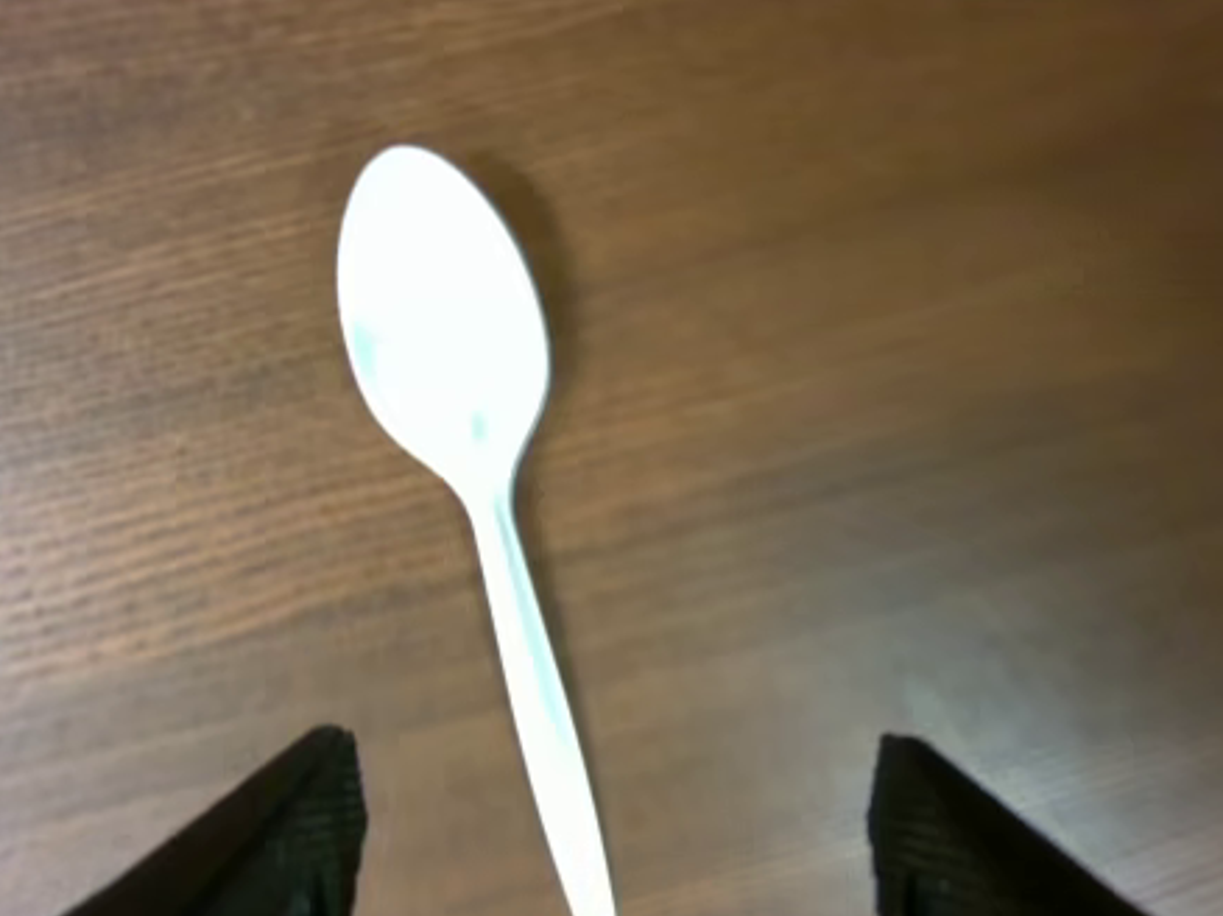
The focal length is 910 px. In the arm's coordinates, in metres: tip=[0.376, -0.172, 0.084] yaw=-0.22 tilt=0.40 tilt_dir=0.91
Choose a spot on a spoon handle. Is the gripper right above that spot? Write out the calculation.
Spoon handle: at (526, 654)
Going straight down, the gripper lands at: (534, 576)
Error right in the picture ≈ -0.001 m
Error up in the picture ≈ -0.017 m
Picture right, in the arm's axes = (cos(yaw), sin(yaw)) = (cos(-0.22), sin(-0.22)) = (0.976, -0.218)
Picture up, in the arm's axes = (-sin(yaw), cos(yaw)) = (0.218, 0.976)
Move = error right * picture right + error up * picture up = -0.001 * (0.976, -0.218) + (-0.017) * (0.218, 0.976) = (-0.005, -0.016) m
Target = tip + move = (0.376, -0.172) + (-0.005, -0.016) = (0.371, -0.188) m
Length of the move = sqrt((-0.005)^2 + (-0.016)^2) = 0.017 m
Lined up (within 0.02 m)? 0.017 < 0.02, so yes
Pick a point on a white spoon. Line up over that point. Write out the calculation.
White spoon: at (445, 336)
Going straight down, the gripper lands at: (534, 576)
Error right in the picture ≈ -0.018 m
Error up in the picture ≈ 0.049 m
Picture right, in the arm's axes = (cos(yaw), sin(yaw)) = (cos(-0.22), sin(-0.22)) = (0.976, -0.218)
Picture up, in the arm's axes = (-sin(yaw), cos(yaw)) = (0.218, 0.976)
Move = error right * picture right + error up * picture up = -0.018 * (0.976, -0.218) + 0.049 * (0.218, 0.976) = (-0.007, 0.052) m
Target = tip + move = (0.376, -0.172) + (-0.007, 0.052) = (0.369, -0.120) m
Length of the move = sqrt((-0.007)^2 + 0.052^2) = 0.052 m
Lined up before the move (within 0.02 m)? 0.052 >= 0.02, so no
